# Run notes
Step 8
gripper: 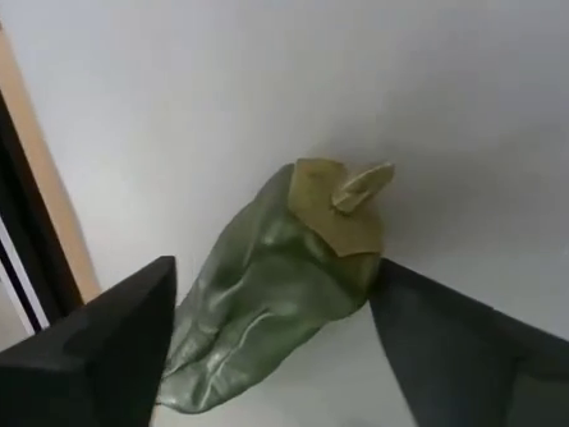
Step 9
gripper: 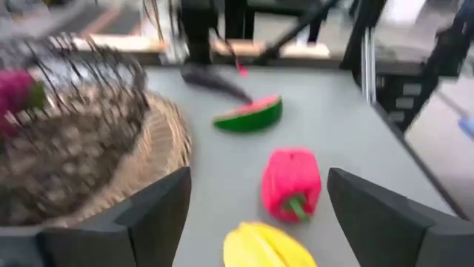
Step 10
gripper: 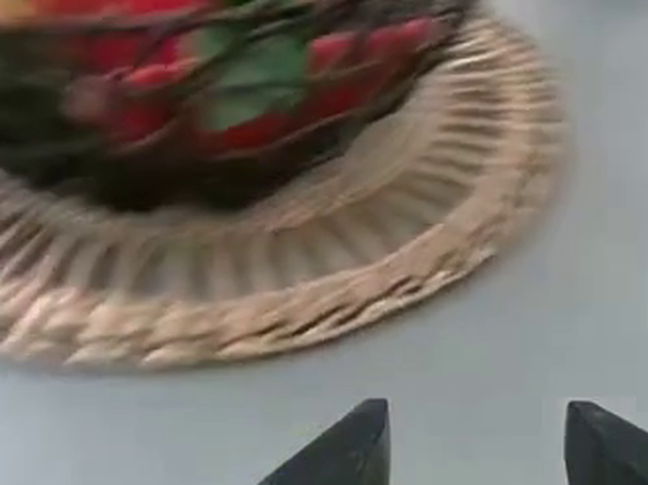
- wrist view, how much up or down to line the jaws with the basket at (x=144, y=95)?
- 53 millimetres up
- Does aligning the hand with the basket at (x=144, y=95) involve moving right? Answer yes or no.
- No
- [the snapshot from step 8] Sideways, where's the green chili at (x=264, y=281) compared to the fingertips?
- 4 millimetres to the left
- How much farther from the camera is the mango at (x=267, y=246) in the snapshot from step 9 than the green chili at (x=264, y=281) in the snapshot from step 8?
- 114 millimetres
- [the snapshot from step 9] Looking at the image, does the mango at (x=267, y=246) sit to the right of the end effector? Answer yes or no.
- Yes
